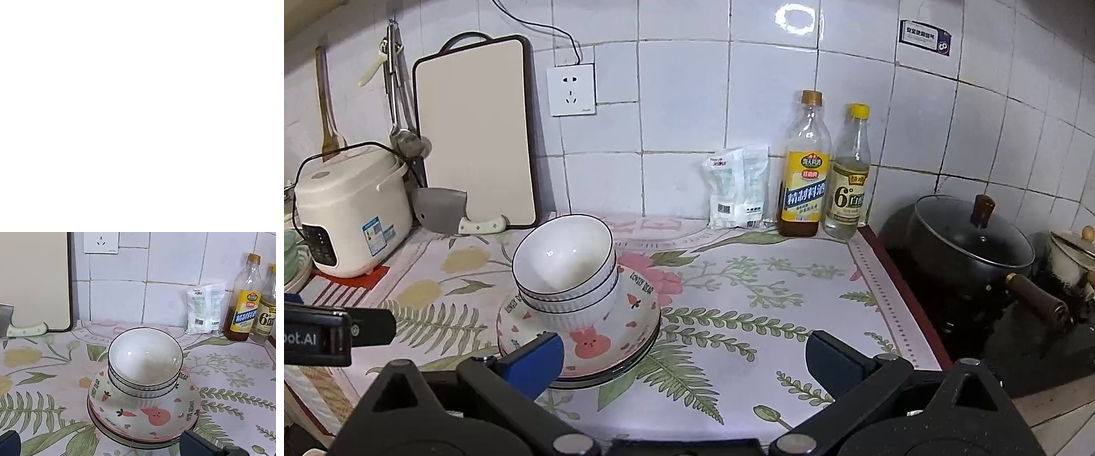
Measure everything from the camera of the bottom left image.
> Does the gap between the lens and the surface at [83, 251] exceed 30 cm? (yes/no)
yes
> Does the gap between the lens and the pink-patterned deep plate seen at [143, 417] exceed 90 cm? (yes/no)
no
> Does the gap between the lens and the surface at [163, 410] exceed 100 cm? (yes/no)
no
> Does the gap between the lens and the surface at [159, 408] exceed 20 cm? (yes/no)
yes
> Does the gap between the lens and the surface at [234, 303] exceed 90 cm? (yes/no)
no
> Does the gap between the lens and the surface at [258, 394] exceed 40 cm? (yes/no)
yes
